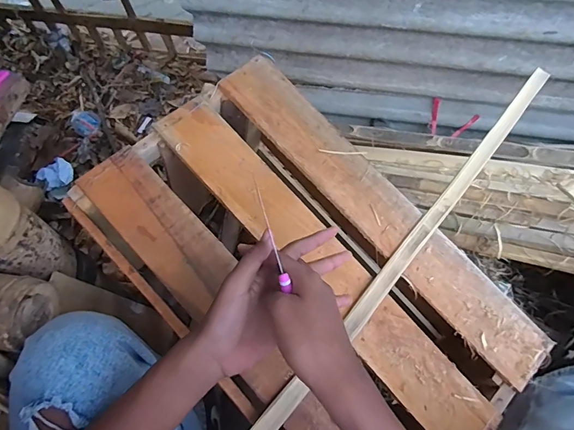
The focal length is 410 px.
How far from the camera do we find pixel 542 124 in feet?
2.953

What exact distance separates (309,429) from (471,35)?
738 mm

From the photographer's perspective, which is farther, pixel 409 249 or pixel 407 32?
pixel 407 32

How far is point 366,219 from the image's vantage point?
1.841ft

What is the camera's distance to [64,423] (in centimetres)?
35.0

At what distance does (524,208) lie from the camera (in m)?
0.751

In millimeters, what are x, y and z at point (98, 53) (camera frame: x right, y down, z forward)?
(-602, -519, 1265)

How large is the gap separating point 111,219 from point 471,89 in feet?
2.501

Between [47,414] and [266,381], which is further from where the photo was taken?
[266,381]

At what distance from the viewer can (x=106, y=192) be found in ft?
1.660

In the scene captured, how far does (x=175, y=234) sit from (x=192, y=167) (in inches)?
3.79

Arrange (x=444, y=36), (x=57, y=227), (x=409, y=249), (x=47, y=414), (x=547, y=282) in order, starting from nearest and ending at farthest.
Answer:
(x=47, y=414), (x=409, y=249), (x=444, y=36), (x=547, y=282), (x=57, y=227)

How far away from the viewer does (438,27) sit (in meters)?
0.783

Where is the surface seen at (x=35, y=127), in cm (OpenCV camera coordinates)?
(-71.4, -24.8, 111.1)

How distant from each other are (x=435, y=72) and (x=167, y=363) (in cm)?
79.0

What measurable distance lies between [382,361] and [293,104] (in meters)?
0.374

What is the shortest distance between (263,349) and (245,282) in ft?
0.234

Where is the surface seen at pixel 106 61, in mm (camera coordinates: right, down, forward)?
(-570, -486, 1249)

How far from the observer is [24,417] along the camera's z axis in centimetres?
34.3

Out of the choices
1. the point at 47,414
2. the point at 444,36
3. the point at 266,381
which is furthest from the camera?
the point at 444,36

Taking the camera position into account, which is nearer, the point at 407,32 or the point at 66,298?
the point at 66,298

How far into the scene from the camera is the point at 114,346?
15.51 inches

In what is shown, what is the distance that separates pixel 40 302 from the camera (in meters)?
0.447
